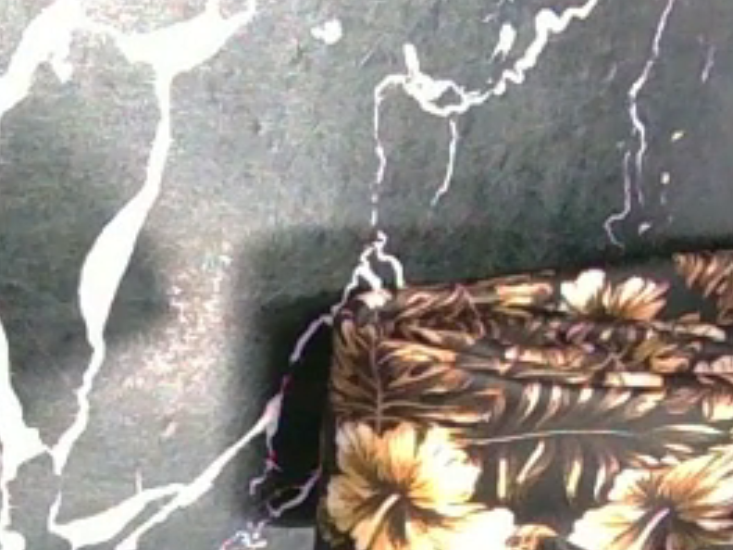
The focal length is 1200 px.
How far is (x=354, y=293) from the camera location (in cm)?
19.8

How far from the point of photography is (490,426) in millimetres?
174

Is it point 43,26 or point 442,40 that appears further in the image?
point 442,40

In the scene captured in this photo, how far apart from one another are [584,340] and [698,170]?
0.167 feet

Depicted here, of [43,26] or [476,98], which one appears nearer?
[43,26]

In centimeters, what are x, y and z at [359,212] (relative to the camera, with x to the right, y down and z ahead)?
(-0.2, -0.9, 19.5)

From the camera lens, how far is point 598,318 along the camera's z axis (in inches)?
8.26

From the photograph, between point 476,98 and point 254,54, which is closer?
point 254,54

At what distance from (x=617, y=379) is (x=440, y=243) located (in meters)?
0.039

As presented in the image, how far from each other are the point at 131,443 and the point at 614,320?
0.085m

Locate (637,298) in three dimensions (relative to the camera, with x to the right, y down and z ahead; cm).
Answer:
(4.6, 0.5, 22.0)

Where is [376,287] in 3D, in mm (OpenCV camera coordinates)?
(1, 2, 201)

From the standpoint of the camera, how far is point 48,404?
175 millimetres

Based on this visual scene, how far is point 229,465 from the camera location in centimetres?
19.5

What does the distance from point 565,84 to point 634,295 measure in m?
0.039

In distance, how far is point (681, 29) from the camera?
0.219 metres

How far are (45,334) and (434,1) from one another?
7.8cm

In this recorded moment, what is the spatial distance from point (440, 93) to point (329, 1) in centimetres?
2.5

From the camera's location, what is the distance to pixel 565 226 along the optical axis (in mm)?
218

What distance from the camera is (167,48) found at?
0.171 meters

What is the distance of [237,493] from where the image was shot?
197mm
